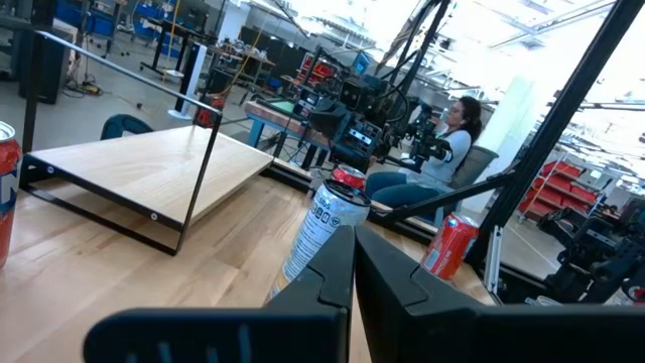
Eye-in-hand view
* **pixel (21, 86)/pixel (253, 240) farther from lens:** pixel (21, 86)
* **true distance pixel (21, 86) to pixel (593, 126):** 586.7 centimetres
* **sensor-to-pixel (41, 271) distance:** 28.7 centimetres
